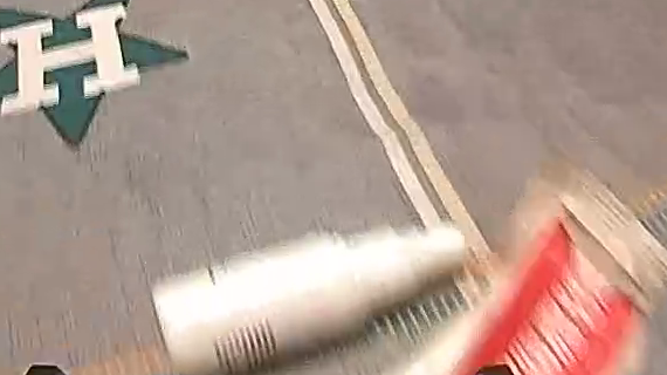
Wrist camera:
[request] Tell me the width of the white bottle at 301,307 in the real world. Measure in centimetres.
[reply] Best guess: 3.3cm.
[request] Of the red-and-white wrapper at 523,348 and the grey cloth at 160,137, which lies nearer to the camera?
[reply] The red-and-white wrapper is closer.
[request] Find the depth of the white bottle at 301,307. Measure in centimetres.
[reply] The camera is 20.4cm from the white bottle at 301,307.
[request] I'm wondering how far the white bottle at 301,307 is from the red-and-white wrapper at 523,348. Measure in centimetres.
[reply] Looks like 6.4cm.
